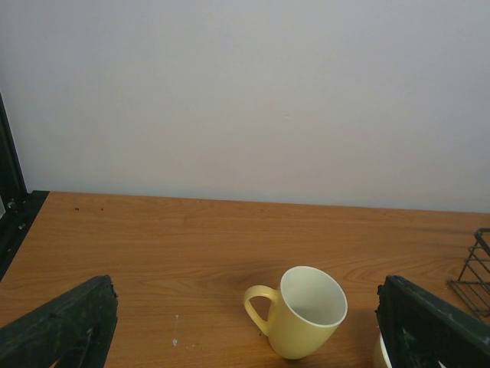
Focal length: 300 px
Q1. Can the hand, opened 77 millimeters, get around the mug at pixel x=308, y=304? (Y/N)
A1. N

Q2. How much distance separates the camera from the mug at pixel x=308, y=304? Give it in millimeters.
A2. 387 millimeters

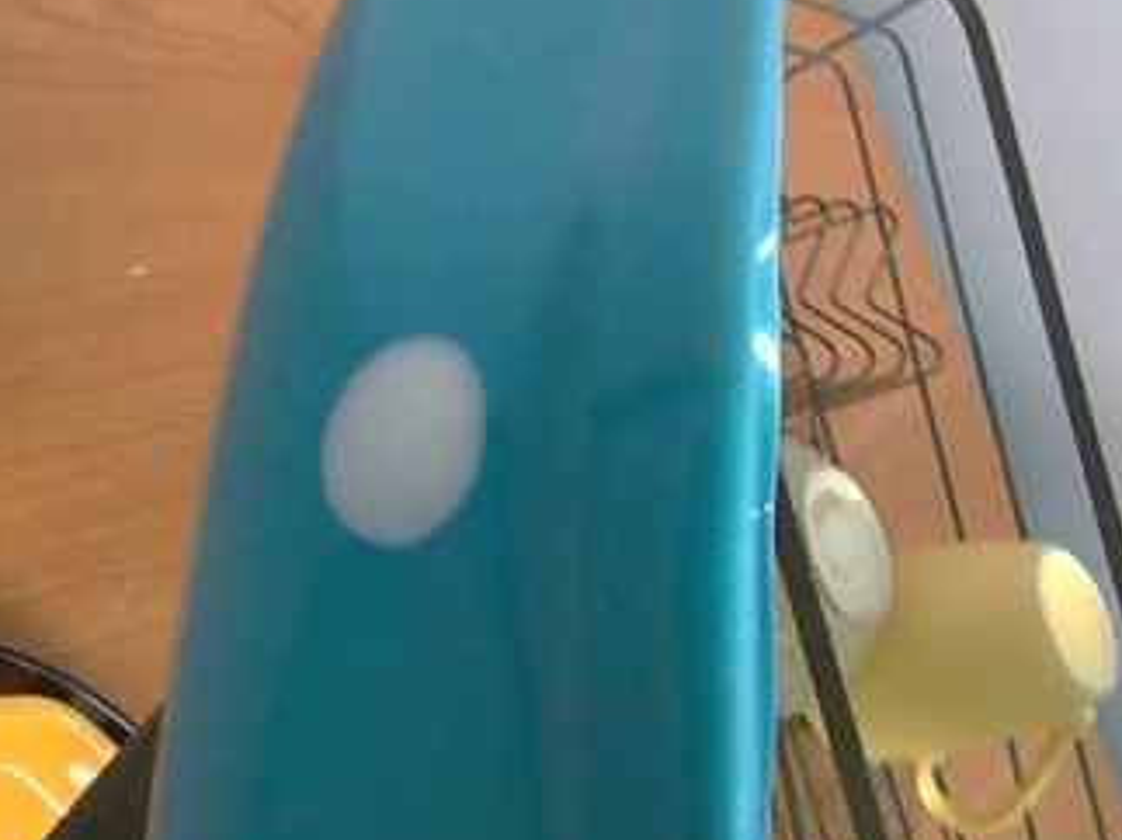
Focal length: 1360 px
Q3. Can the hand, opened 50 millimeters, get around the yellow mug at pixel x=995, y=640? (Y/N)
A3. N

Q4. How much distance separates the camera from the yellow mug at pixel x=995, y=640? Give it in millimeters.
A4. 489 millimeters

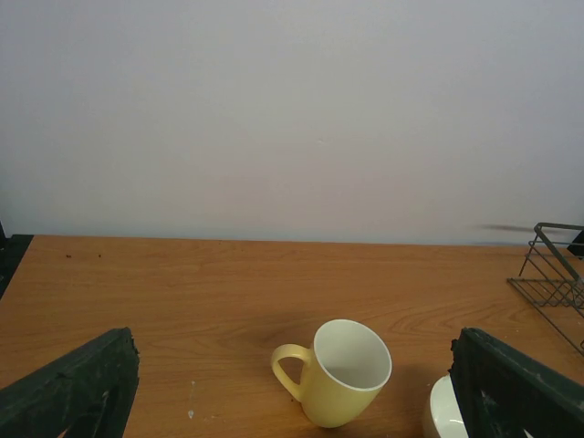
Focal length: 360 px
Q5. How much distance separates the camera from the mug? Give it in millimeters.
A5. 395 millimeters

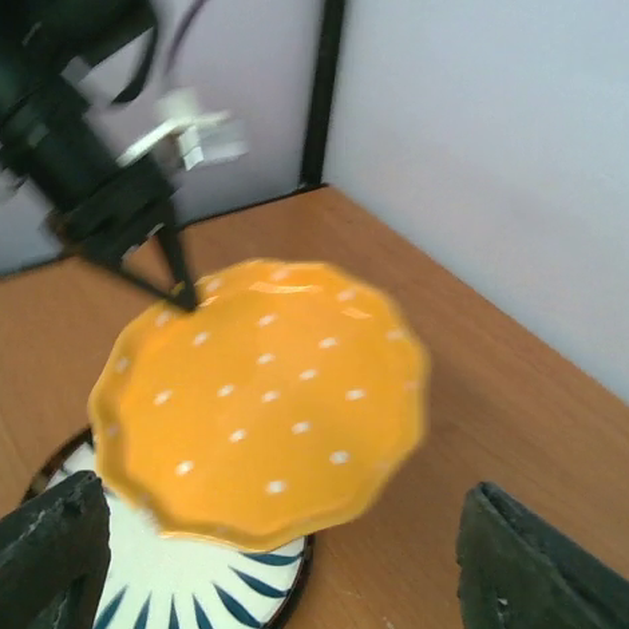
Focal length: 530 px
Q6. How much distance separates the camera from the orange-yellow plate? Give it in millimeters.
A6. 302 millimeters

